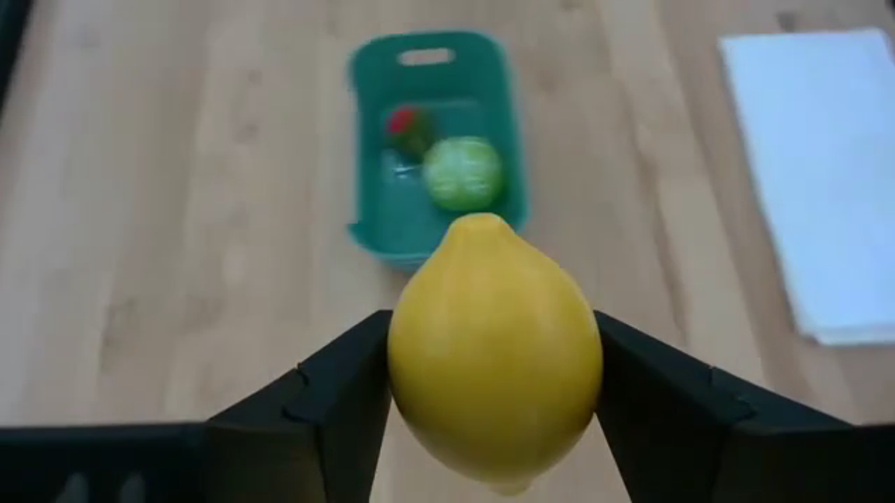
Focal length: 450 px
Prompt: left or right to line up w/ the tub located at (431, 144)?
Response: Left

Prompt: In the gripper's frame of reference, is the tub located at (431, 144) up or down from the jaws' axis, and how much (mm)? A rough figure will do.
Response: Up by 20 mm

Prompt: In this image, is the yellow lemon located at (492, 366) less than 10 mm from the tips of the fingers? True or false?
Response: False

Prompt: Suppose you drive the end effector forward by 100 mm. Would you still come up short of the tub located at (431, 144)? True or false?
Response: True

